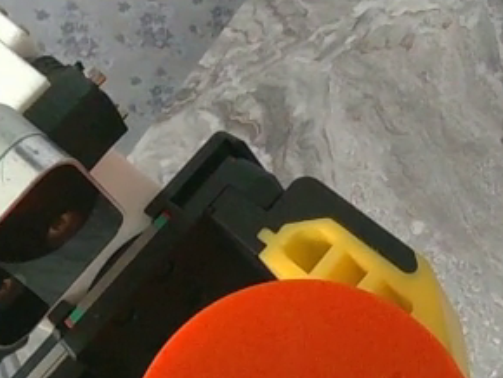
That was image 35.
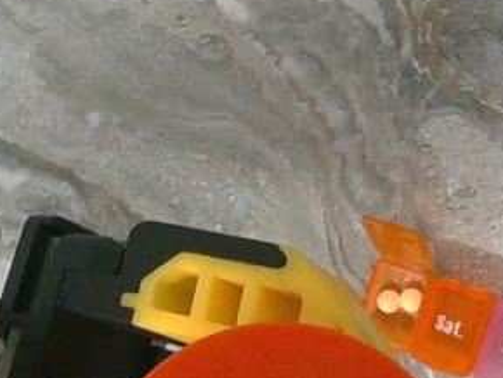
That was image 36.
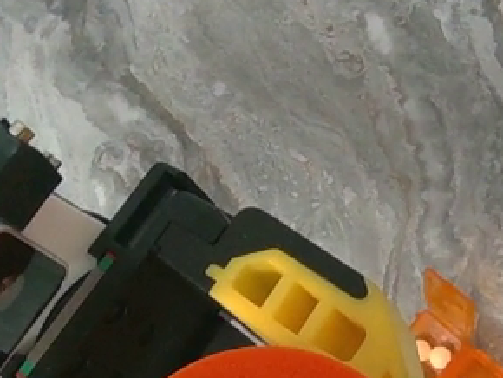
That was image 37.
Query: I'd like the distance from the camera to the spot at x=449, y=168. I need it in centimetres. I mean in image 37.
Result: 37.1 centimeters
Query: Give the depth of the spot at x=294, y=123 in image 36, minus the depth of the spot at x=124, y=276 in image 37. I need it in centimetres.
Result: 18.2 centimeters
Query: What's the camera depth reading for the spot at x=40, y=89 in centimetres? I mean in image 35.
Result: 14.7 centimeters
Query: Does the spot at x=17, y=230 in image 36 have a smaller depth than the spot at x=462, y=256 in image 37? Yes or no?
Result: No
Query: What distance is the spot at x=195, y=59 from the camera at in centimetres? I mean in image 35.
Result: 81.0 centimeters
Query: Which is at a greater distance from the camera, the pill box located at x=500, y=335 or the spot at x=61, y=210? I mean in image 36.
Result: The spot at x=61, y=210
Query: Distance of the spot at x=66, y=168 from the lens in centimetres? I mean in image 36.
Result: 43.9 centimeters
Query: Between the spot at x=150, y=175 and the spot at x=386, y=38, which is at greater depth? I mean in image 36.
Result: The spot at x=150, y=175
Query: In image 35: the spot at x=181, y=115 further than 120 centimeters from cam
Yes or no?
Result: No
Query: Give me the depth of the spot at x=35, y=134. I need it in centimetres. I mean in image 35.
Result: 13.4 centimeters
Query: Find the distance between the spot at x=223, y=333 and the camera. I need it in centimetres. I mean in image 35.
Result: 9.2 centimeters
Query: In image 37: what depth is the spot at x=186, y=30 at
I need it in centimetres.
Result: 49.3 centimeters
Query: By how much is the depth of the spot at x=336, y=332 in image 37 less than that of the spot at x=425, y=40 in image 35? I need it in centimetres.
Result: 38.1 centimeters
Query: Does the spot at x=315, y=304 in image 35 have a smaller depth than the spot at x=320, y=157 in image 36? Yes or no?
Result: Yes
